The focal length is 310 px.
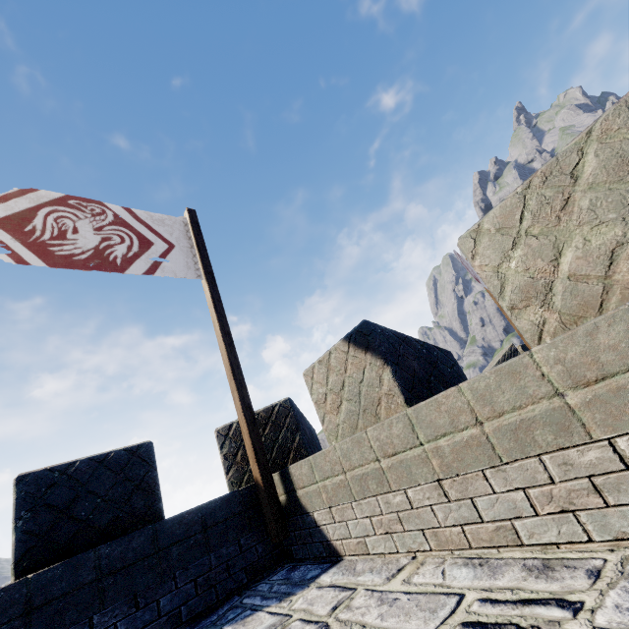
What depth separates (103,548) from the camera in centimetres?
323

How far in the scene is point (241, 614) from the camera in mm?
2926

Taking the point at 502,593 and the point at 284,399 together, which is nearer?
the point at 502,593

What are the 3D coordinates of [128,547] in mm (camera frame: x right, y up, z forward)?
(-1971, -2470, 3328)

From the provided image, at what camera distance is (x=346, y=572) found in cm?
284

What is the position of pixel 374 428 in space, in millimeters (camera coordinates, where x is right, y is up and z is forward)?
(543, -1028, 2824)

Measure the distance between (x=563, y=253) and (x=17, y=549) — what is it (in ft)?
17.6

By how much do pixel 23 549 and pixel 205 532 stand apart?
1.74 m

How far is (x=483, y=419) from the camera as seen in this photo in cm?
210

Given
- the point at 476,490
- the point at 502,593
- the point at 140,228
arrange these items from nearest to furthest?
the point at 502,593
the point at 476,490
the point at 140,228

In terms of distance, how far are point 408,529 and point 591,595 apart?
1.41 m

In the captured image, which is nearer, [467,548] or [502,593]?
[502,593]

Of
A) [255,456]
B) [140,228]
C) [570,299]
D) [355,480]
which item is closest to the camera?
[570,299]

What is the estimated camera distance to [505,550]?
202 centimetres

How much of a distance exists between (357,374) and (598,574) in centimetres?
215

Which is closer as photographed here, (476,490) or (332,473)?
(476,490)

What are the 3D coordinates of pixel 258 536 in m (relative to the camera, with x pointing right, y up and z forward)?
(-0.71, -2.83, 4.02)

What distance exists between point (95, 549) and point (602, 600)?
4093 mm

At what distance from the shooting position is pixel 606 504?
1635 mm

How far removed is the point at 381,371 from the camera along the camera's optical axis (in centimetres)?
309

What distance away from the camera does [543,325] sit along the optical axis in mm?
2045

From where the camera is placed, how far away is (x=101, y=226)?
468 cm

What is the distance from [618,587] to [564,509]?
44cm
